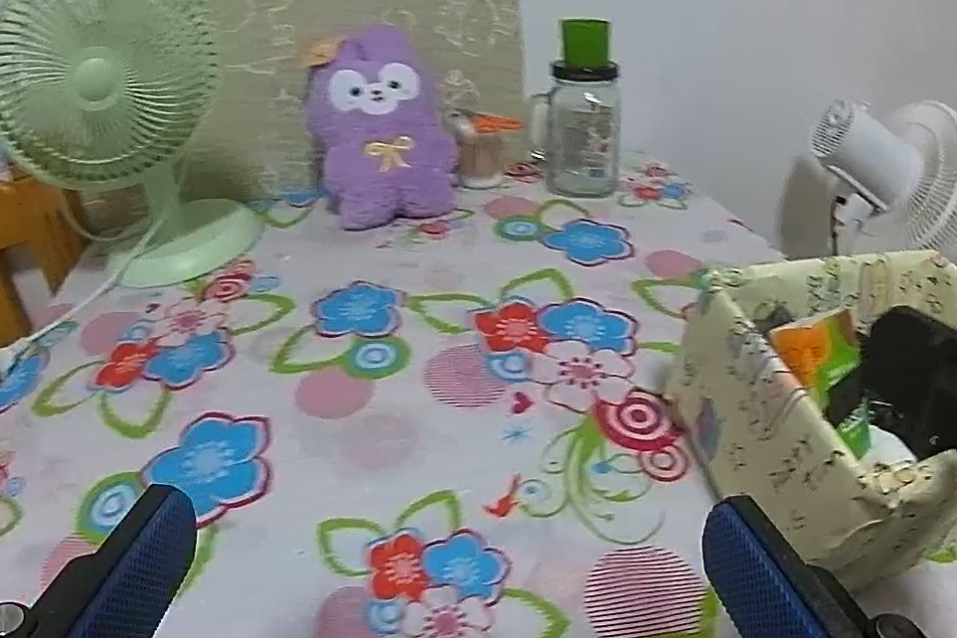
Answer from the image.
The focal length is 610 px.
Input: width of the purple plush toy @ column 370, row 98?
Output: It's about 13 cm across.
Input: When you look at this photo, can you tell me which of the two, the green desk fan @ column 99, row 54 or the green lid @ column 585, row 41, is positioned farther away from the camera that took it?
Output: The more distant is the green lid.
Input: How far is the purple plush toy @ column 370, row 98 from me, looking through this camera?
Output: I'd estimate 59 cm.
